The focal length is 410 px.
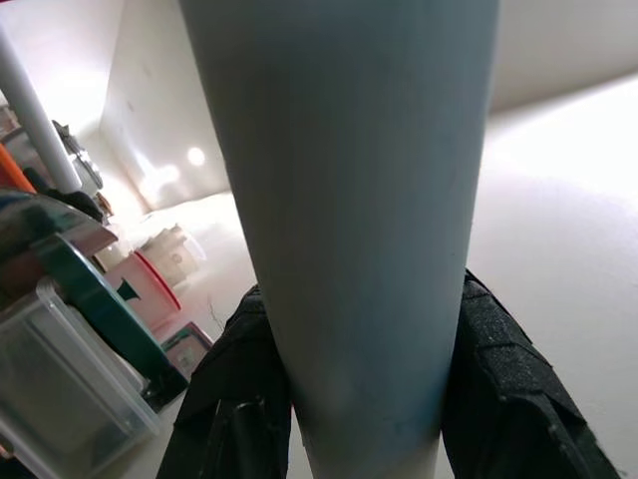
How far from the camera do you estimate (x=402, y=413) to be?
0.213ft

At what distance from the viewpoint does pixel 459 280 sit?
58mm

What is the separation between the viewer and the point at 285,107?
0.171 feet

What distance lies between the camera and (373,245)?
0.05 metres

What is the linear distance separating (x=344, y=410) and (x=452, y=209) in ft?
0.12

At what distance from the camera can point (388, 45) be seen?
0.05 m

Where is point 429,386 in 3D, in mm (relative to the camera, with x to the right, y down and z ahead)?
(17, 24, 64)

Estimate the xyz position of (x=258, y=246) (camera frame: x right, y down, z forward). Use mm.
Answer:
(-8, 1, 56)

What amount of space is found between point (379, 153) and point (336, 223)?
0.42 inches

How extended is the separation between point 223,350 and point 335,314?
24mm

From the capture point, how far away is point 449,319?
6.0 cm

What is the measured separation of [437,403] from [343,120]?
4.9cm

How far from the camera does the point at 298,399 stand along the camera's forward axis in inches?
2.76

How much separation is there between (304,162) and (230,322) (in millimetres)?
38

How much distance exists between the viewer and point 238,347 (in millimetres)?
68

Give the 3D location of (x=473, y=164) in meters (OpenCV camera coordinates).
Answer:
(0.021, -0.010, 0.055)

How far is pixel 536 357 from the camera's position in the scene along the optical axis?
0.06 m

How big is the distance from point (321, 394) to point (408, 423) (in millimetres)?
16
